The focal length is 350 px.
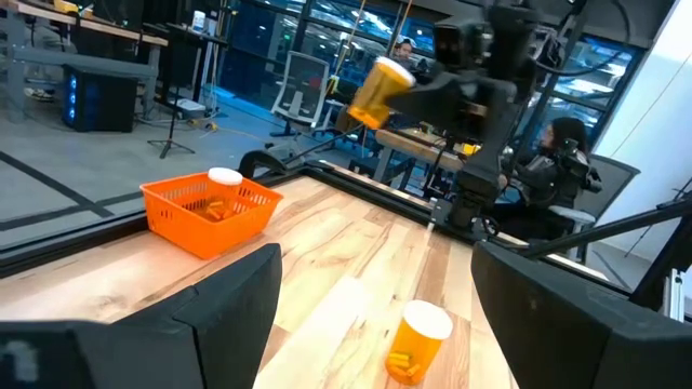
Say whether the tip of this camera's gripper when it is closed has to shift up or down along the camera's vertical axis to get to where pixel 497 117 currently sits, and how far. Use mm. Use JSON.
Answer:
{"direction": "up", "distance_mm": 100}

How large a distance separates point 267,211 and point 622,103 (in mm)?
3842

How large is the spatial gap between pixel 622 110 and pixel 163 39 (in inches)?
158.20

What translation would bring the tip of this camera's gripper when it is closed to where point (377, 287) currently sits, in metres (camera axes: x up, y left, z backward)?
(-0.100, -0.029, -0.355)

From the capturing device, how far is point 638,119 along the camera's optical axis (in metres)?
3.123

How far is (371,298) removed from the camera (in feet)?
1.426

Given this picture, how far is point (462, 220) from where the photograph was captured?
2.406 ft

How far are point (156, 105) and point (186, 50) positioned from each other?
2.340 ft

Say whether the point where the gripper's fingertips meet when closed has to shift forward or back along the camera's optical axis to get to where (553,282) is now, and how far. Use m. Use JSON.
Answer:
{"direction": "back", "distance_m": 0.034}

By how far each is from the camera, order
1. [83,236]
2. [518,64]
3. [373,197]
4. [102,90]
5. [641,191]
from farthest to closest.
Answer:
[641,191] > [102,90] > [373,197] > [518,64] > [83,236]

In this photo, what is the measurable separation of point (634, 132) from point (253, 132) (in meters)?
3.735

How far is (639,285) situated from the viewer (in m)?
0.674

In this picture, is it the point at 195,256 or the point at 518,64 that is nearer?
the point at 195,256

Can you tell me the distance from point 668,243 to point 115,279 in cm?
87.7

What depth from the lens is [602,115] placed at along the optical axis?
10.620 feet

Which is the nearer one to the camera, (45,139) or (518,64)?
(518,64)

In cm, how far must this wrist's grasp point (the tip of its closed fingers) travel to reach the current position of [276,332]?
25.9

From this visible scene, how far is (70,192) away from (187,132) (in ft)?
5.861

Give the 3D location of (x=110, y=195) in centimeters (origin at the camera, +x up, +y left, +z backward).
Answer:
(1.7, 137.8, -201.1)

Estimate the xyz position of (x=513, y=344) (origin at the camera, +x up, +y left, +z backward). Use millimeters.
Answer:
(-35, -39, -83)

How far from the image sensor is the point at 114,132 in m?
2.912

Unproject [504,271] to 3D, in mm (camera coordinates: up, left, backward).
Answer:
(-18, -39, -87)

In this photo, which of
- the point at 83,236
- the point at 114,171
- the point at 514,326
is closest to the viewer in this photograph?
the point at 514,326

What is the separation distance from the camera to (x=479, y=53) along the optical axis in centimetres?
38.8

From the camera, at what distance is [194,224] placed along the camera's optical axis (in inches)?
14.86

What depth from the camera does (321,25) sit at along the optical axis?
144.28 inches
